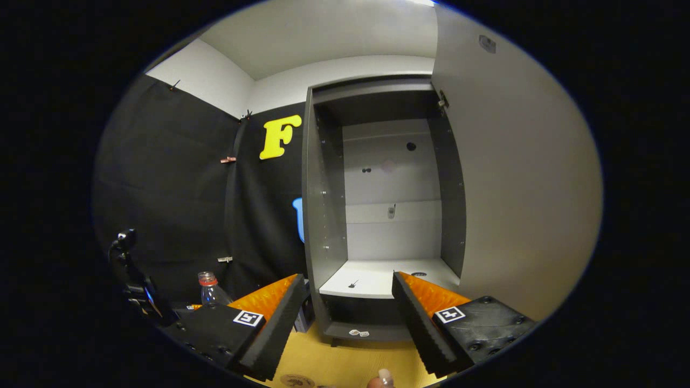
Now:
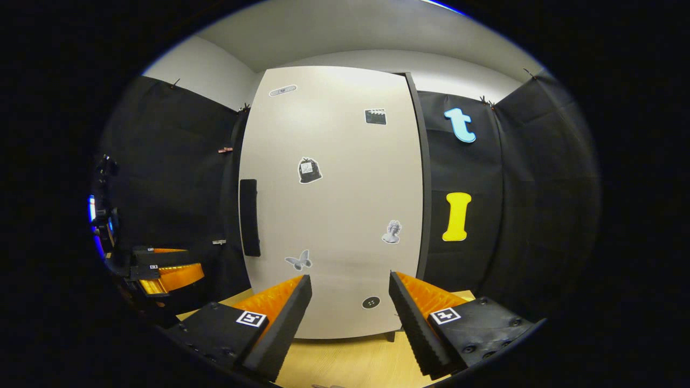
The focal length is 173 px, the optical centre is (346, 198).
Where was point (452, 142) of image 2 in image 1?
hidden
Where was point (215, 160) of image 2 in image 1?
[218, 171]
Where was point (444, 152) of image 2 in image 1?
hidden
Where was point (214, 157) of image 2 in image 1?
[217, 167]
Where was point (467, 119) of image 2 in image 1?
hidden
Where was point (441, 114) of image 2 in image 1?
hidden
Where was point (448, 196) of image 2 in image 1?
hidden
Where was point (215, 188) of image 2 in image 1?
[218, 201]
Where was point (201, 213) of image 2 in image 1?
[204, 228]
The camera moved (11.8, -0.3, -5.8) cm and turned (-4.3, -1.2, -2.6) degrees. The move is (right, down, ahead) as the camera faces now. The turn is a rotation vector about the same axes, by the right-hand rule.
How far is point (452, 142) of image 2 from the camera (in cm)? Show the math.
Same point in image 1: hidden, so can't triangulate
Depth ≈ 77.9 cm
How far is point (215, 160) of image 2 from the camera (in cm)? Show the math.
Same point in image 1: (218, 171)
Lens distortion: too large to triangulate
Depth ≈ 90.4 cm
